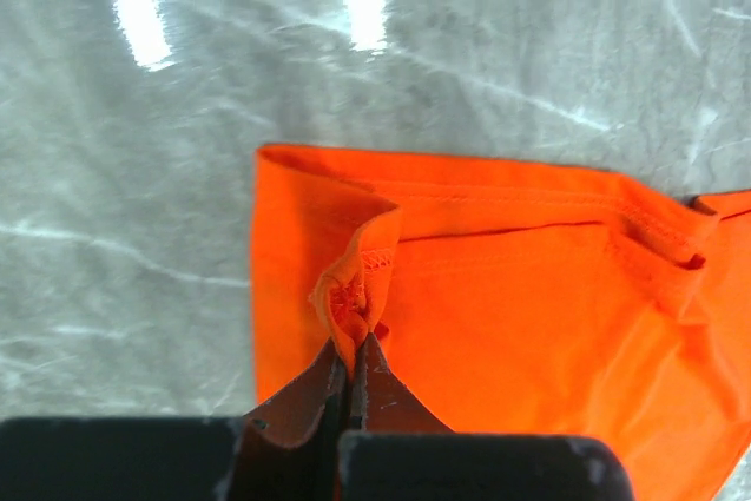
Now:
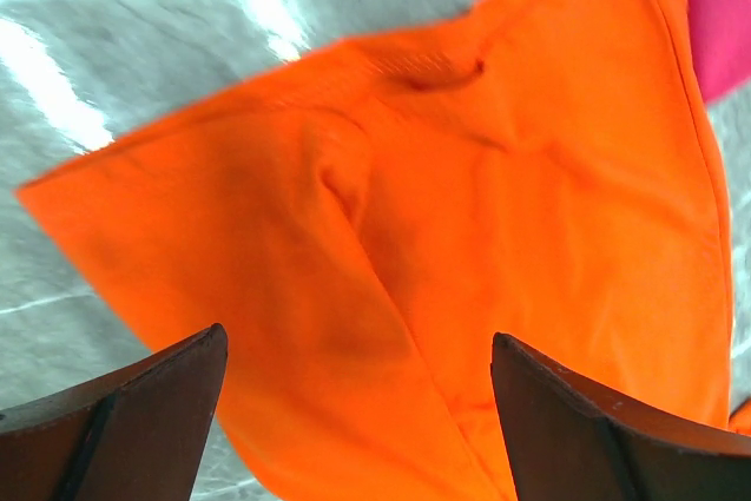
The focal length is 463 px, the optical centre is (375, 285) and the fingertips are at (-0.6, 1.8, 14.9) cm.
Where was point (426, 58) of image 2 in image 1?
[665, 227]
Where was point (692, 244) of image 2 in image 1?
[727, 427]
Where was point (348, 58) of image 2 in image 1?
[611, 189]
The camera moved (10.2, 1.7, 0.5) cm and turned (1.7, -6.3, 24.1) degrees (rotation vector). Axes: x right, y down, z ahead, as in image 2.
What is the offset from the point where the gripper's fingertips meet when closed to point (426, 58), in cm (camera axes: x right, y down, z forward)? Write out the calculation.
Same point in image 1: (665, 227)
Lens distortion: small
Without the rotation = (665, 227) rotated by (-1.7, 6.3, -24.1) degrees = (686, 105)
Parallax in x = 686 - 426 = 260 px
Pixels from centre = 686 - 375 = 311 px
Depth = (focal length · move right - pixels from centre · move ahead) / parallax = (463 · 10.2 - 311 · 0.5) / 260 = (4722.6 - 155.5) / 260 = 4567.1 / 260 = 17.6 cm
Right of the camera = (x - centre x) · depth / focal length = (426 - 375) · 17.6 / 463 = 1.9 cm
Down from the camera = (y - centre y) · depth / focal length = (58 - 285) · 17.6 / 463 = -8.6 cm
Offset = (right, down, depth) - fingertips = (1.9, -8.6, 17.6) - (-0.6, 1.8, 14.9) = (2.5, -10.4, 2.7) cm
Between the fingers? no
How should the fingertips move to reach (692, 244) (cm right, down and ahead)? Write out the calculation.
Same point in image 1: (727, 427)
Lens distortion: small
Without the rotation = (727, 427) rotated by (-1.7, 6.3, -24.1) degrees = (851, 272)
Parallax in x = 851 - 692 = 159 px
Pixels from centre = 851 - 375 = 476 px
Depth = (focal length · move right - pixels from centre · move ahead) / parallax = (463 · 10.2 - 476 · 0.5) / 159 = (4722.6 - 238) / 159 = 4484.6 / 159 = 28.2 cm
Right of the camera ≈ 19.6 cm
Down from the camera ≈ -2.6 cm
Offset = (right, down, depth) - fingertips = (19.6, -2.6, 28.2) - (-0.6, 1.8, 14.9) = (20.2, -4.4, 13.3) cm
Between the fingers? no
